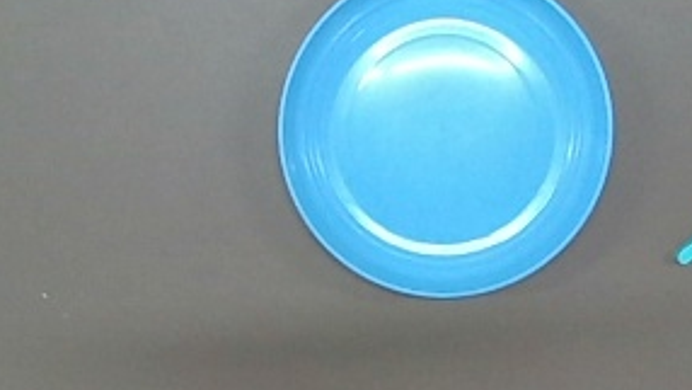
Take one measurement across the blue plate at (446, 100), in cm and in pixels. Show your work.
Physical size: about 19.6 cm
Opposite edges: (279, 129), (610, 129)
Apparent size = 610 - 279 = 331 px
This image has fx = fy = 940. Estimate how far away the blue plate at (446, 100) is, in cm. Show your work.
Depth = focal length * physical size / apparent size = 940 * 19.6 / 331 = 55.7 cm
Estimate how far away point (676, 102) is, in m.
0.578
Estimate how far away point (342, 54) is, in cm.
56.3
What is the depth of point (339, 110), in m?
0.569
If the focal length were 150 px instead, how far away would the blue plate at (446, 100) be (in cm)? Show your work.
Depth = focal length * physical size / apparent size = 150 * 19.6 / 331 = 8.9 cm
